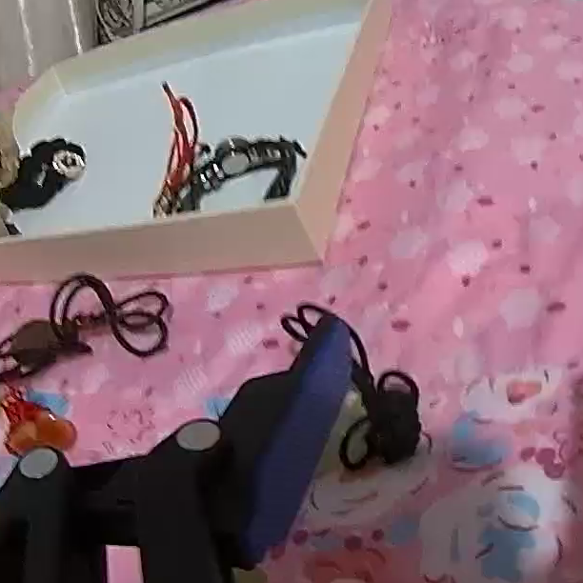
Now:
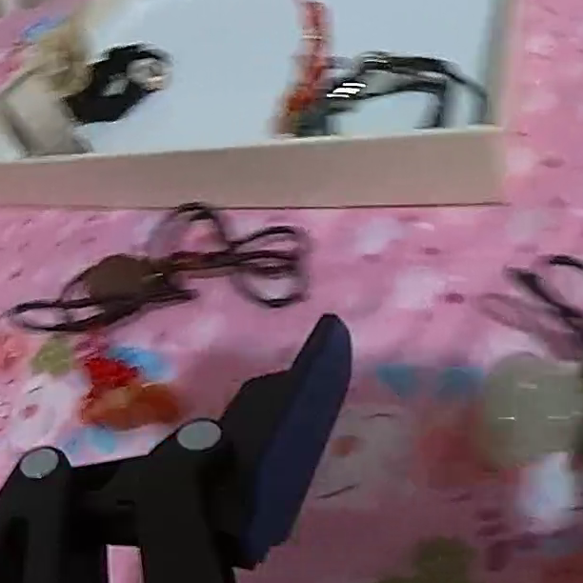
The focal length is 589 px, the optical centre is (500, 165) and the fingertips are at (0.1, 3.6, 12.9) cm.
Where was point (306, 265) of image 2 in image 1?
[167, 322]
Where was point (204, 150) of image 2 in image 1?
[98, 230]
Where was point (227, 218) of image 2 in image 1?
[107, 286]
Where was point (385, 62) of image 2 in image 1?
[239, 146]
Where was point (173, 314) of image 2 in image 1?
[74, 365]
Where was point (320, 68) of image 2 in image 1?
[189, 155]
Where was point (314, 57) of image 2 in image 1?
[185, 146]
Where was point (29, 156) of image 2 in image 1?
out of view
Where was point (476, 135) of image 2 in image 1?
[290, 207]
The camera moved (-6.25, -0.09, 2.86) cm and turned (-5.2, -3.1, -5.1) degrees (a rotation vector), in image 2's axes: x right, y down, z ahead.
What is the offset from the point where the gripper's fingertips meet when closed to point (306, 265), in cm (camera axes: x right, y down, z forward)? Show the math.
Same point in image 1: (167, 322)
Lens distortion: too large to triangulate
Depth ~ 19.0 cm
Right of the camera ~ -6.6 cm
Down from the camera ~ 3.4 cm
Offset = (right, down, depth) - fingertips = (-6.6, 3.4, 19.0) - (0.1, 3.6, 12.9) = (-6.7, -0.2, 6.1) cm
Would the fingertips close on that exact spot? no
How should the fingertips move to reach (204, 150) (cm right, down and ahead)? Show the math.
Same point in image 1: (98, 230)
Lens distortion: too large to triangulate
Depth ~ 19.3 cm
Right of the camera ~ -10.7 cm
Down from the camera ~ -0.5 cm
Offset = (right, down, depth) - fingertips = (-10.7, -0.5, 19.3) - (0.1, 3.6, 12.9) = (-10.8, -4.1, 6.4) cm
Would the fingertips close on that exact spot? no
